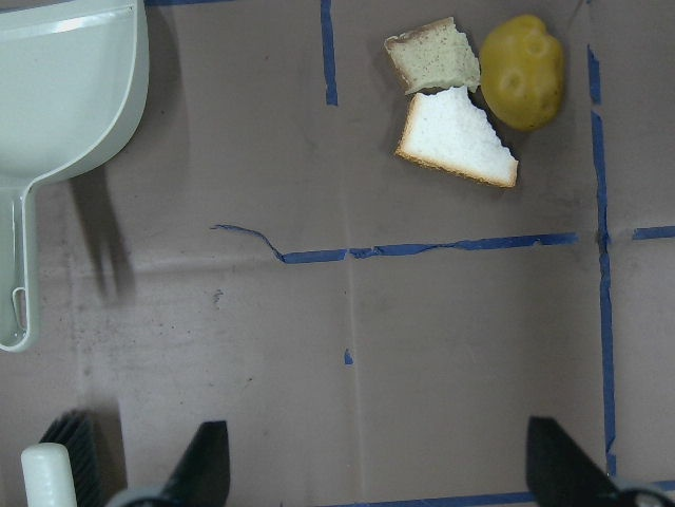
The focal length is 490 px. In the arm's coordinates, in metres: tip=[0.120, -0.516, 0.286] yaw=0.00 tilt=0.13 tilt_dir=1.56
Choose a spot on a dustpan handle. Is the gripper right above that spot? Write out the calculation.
Dustpan handle: pixel (17, 201)
Going straight down, the gripper lands at: (354, 322)
Error right in the image ≈ -0.261 m
Error up in the image ≈ 0.108 m
Image right, in the arm's axes = (cos(yaw), sin(yaw)) = (cos(0.00), sin(0.00)) = (1.000, 0.000)
Image up, in the arm's axes = (-sin(yaw), cos(yaw)) = (0.000, 1.000)
Move = error right * image right + error up * image up = -0.261 * (1.000, 0.000) + 0.108 * (0.000, 1.000) = (-0.261, 0.108) m
New position = tip + move = (0.120, -0.516) + (-0.261, 0.108) = (-0.141, -0.408) m
Distance to move = sqrt((-0.261)^2 + 0.108^2) = 0.282 m
Lined up (within 0.02 m)? 0.282 >= 0.02, so no
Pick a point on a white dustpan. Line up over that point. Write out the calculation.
White dustpan: pixel (74, 57)
Going straight down, the gripper lands at: (354, 322)
Error right in the image ≈ -0.244 m
Error up in the image ≈ 0.243 m
Image right, in the arm's axes = (cos(yaw), sin(yaw)) = (cos(0.00), sin(0.00)) = (1.000, 0.000)
Image up, in the arm's axes = (-sin(yaw), cos(yaw)) = (0.000, 1.000)
Move = error right * image right + error up * image up = -0.244 * (1.000, 0.000) + 0.243 * (0.000, 1.000) = (-0.244, 0.243) m
New position = tip + move = (0.120, -0.516) + (-0.244, 0.243) = (-0.124, -0.273) m
Distance to move = sqrt((-0.244)^2 + 0.243^2) = 0.344 m
Lined up before the move (within 0.02 m)? 0.344 >= 0.02, so no
